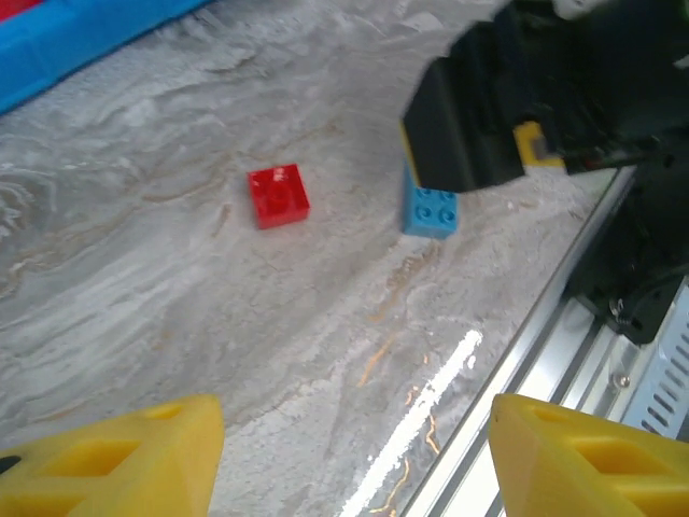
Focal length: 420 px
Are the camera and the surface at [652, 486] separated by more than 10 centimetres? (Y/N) N
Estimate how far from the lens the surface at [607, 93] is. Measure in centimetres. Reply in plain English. The surface at [607, 93] lies at roughly 15.2 centimetres from the camera.
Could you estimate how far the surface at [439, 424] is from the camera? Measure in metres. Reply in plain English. Relative to the camera, the surface at [439, 424] sits at a depth of 0.259 metres.
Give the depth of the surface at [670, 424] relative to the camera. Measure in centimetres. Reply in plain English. The z-distance from the camera to the surface at [670, 424] is 29.0 centimetres.
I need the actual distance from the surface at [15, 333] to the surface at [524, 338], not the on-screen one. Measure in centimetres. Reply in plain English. The surface at [15, 333] and the surface at [524, 338] are 30.7 centimetres apart.
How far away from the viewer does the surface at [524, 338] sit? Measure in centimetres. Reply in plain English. The surface at [524, 338] lies at roughly 28.6 centimetres from the camera.
